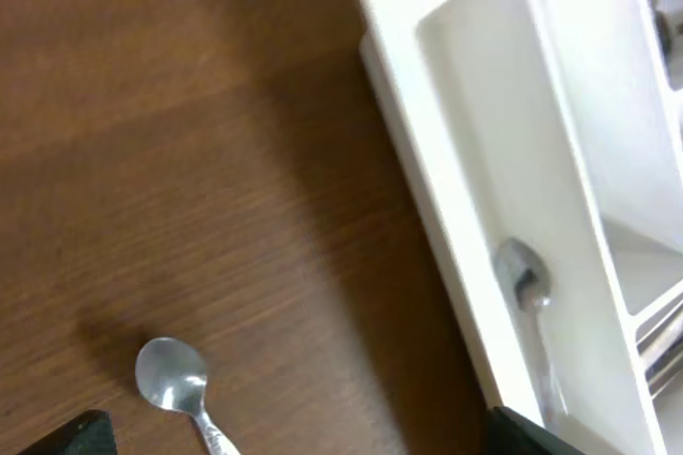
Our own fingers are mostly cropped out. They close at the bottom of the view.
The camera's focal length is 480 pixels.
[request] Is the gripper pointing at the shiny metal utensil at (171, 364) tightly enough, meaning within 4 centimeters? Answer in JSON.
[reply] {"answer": false}
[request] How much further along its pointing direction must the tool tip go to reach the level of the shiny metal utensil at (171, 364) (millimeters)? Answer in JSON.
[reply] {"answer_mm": 94}
